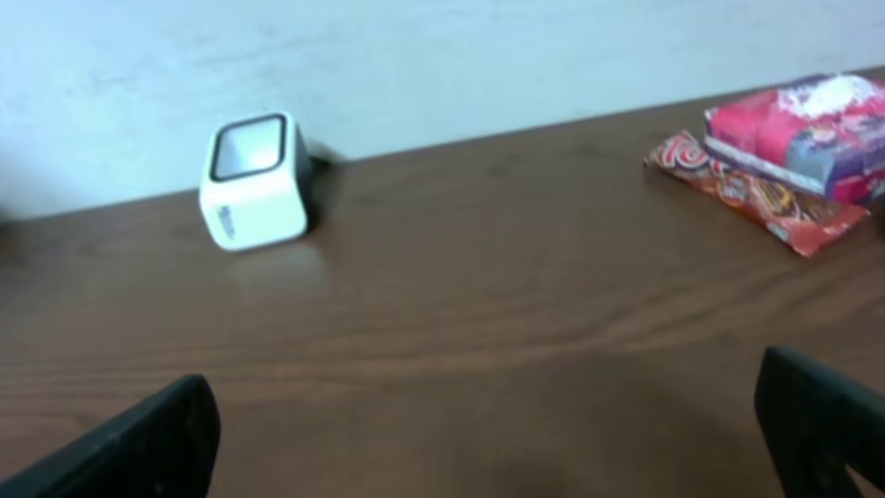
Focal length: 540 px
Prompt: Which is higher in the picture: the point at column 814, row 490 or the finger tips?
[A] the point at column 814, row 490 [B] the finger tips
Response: [B]

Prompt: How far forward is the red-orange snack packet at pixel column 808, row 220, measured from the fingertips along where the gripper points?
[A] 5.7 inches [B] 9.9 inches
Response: [B]

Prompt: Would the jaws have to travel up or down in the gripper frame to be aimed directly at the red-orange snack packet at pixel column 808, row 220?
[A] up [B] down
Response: [B]

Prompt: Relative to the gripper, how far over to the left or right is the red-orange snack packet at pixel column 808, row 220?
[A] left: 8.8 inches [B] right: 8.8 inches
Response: [B]

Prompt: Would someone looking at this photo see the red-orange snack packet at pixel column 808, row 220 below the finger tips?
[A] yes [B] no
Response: [B]

